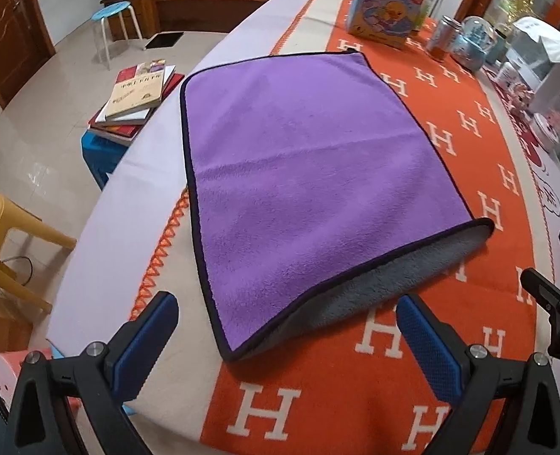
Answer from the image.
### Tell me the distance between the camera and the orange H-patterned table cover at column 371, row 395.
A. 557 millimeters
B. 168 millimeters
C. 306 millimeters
B

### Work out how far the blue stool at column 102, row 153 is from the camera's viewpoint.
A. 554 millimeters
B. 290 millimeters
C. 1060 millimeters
A

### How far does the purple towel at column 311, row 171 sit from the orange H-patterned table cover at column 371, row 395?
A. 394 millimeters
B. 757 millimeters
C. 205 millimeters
C

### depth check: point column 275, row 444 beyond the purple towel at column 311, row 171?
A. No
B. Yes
A

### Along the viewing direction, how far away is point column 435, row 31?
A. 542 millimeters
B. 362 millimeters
B

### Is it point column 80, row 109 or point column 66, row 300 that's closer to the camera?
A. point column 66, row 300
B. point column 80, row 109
A

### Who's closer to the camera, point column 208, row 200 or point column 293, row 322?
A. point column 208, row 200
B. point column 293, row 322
B

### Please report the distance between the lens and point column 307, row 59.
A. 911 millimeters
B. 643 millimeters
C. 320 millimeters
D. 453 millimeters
C

